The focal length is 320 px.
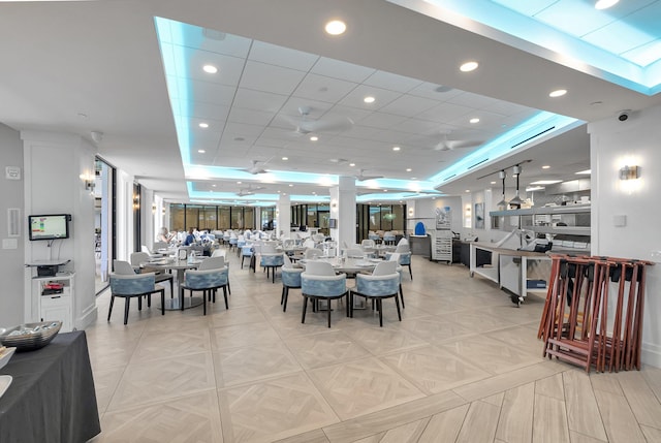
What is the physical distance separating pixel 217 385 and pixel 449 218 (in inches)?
665

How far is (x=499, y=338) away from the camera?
4.25m

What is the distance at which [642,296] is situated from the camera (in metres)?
3.38

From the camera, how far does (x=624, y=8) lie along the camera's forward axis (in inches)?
103

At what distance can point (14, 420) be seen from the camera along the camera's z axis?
1.26 metres

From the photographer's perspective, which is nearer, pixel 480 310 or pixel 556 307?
pixel 556 307

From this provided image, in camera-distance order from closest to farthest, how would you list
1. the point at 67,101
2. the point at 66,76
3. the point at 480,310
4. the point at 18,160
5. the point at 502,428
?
the point at 502,428 < the point at 66,76 < the point at 67,101 < the point at 18,160 < the point at 480,310

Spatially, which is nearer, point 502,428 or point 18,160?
point 502,428

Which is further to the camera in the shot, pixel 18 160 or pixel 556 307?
pixel 18 160

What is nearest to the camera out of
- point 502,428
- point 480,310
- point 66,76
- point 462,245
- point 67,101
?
point 502,428

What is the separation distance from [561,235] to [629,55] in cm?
492

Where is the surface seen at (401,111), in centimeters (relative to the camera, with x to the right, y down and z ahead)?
(111, -173, 504)

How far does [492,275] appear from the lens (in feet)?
24.8

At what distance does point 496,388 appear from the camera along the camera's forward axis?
9.62ft

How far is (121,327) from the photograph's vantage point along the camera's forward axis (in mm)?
4629

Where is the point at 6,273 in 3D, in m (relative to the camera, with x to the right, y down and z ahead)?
(-4.45, 0.71, 4.42)

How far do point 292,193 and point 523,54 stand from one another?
1450 cm

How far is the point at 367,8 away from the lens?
1972 millimetres

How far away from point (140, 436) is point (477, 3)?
4015mm

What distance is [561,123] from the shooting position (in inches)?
201

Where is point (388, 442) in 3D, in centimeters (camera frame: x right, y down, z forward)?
(41, 154, 223)

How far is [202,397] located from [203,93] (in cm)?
370

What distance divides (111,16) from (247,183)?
974cm
